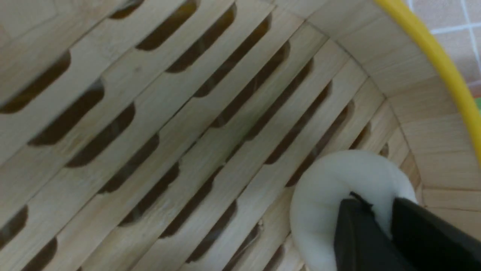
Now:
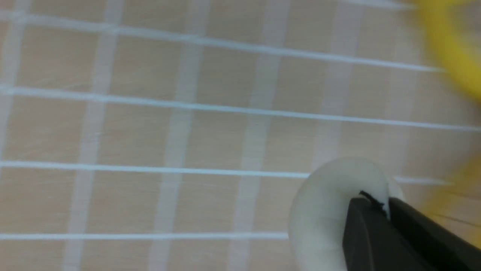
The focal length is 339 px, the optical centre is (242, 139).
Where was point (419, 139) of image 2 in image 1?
out of view
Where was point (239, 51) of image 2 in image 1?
out of view
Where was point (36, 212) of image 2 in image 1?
out of view
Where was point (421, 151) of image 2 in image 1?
out of view
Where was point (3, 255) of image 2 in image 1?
out of view
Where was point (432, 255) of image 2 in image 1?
on the gripper
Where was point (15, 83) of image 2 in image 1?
out of view
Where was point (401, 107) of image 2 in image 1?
out of view
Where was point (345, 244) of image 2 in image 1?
on the gripper
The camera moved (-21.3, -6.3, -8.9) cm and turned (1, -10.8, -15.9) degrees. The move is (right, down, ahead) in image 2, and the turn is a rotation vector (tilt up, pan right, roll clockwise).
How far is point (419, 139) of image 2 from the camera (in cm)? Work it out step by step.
In image 1: out of view, so can't triangulate
Depth ≈ 24.1 cm
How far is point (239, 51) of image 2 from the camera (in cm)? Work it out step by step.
In image 1: out of view, so can't triangulate
Depth ≈ 21.7 cm
